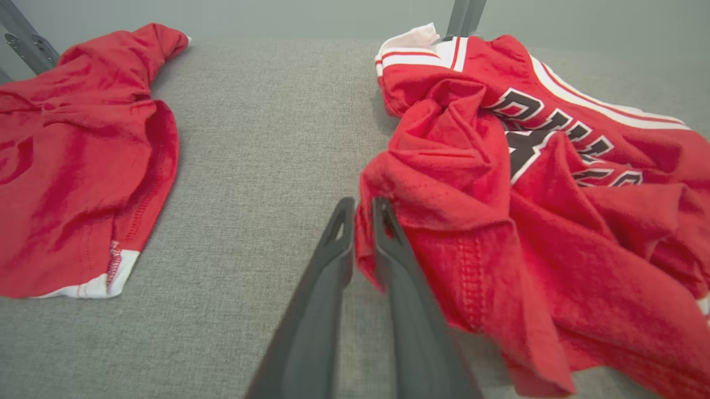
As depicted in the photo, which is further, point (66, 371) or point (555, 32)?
point (555, 32)

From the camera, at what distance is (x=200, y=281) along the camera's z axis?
0.161 meters

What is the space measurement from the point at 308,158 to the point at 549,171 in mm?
156

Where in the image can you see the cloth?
(501, 183)

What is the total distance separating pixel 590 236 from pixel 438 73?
0.129m

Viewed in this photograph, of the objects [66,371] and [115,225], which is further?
[115,225]

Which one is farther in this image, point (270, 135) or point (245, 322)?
point (270, 135)

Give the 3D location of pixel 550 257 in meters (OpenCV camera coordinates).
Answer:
(0.102, 0.030, 0.142)

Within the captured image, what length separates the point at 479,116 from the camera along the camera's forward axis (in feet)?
0.606

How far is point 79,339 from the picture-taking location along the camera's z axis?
146mm

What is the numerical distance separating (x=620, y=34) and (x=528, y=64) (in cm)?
60.2

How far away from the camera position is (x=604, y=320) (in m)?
0.124

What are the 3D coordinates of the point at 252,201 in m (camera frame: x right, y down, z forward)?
(-0.070, 0.001, 0.187)

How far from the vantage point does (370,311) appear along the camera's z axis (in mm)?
153

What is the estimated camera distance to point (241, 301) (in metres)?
0.156

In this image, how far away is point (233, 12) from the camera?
1.839ft

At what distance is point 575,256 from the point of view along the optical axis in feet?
0.432

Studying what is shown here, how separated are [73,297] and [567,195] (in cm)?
28.5
